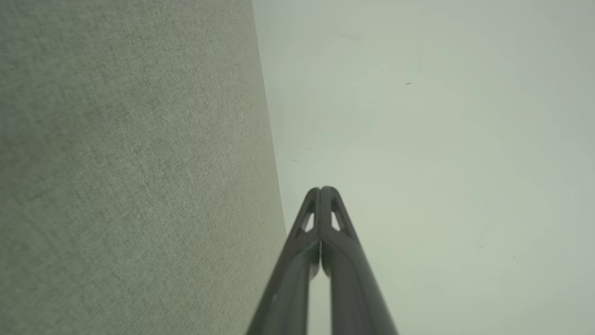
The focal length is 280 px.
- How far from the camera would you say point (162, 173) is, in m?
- 0.201 m
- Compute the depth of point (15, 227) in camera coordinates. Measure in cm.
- 11.4 cm
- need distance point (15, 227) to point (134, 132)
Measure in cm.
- 8.1 cm
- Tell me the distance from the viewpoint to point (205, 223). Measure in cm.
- 25.1 cm
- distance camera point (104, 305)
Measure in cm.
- 15.1 cm
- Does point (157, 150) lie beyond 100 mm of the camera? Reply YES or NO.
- YES
